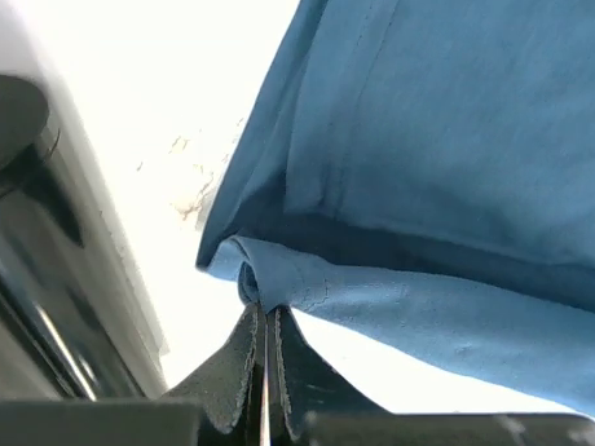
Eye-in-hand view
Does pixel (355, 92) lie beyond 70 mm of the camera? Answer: yes
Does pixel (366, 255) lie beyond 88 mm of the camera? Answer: yes
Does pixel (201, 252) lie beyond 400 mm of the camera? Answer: no
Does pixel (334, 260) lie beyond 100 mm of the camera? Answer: yes
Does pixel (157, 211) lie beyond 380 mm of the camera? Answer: no
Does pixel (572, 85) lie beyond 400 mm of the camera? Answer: no
